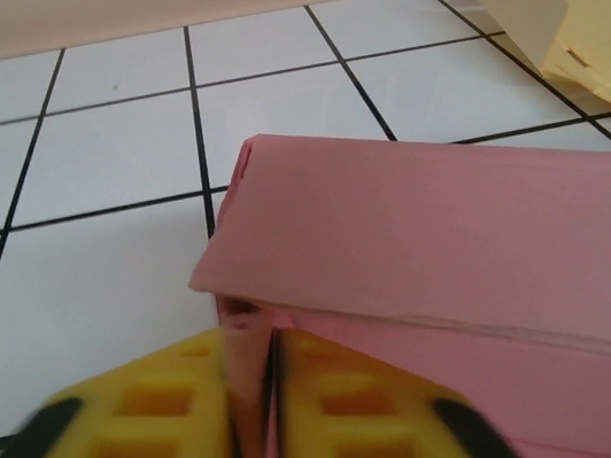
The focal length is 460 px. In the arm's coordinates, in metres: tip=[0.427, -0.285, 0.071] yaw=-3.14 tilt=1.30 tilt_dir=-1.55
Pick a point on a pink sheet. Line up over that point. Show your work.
Pink sheet: pixel (489, 245)
Going straight down, the gripper lands at: (258, 350)
Gap right in the picture: about 0.041 m
Gap up in the picture: about 0.004 m
Picture right, in the arm's axes = (cos(yaw), sin(yaw)) = (cos(-3.14), sin(-3.14)) = (-1.000, -0.002)
Picture up, in the arm's axes = (-sin(yaw), cos(yaw)) = (0.002, -1.000)
Move = gap right * picture right + gap up * picture up = 0.041 * (-1.000, -0.002) + 0.004 * (0.002, -1.000) = (-0.041, -0.004) m
Goal = tip + move = (0.427, -0.285) + (-0.041, -0.004) = (0.386, -0.289) m
Length of the move = sqrt((-0.041)^2 + (-0.004)^2) = 0.041 m
Lined up before the move (within 0.02 m)? 0.041 >= 0.02, so no
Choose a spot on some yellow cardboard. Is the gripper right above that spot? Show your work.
Yellow cardboard: pixel (556, 1)
Going straight down, the gripper lands at: (258, 350)
Gap right in the picture: about 0.145 m
Gap up in the picture: about 0.174 m
Picture right, in the arm's axes = (cos(yaw), sin(yaw)) = (cos(-3.14), sin(-3.14)) = (-1.000, -0.002)
Picture up, in the arm's axes = (-sin(yaw), cos(yaw)) = (0.002, -1.000)
Move = gap right * picture right + gap up * picture up = 0.145 * (-1.000, -0.002) + 0.174 * (0.002, -1.000) = (-0.145, -0.174) m
Goal = tip + move = (0.427, -0.285) + (-0.145, -0.174) = (0.282, -0.459) m
Length of the move = sqrt((-0.145)^2 + (-0.174)^2) = 0.226 m
Lined up (within 0.02 m)? 0.226 >= 0.02, so no
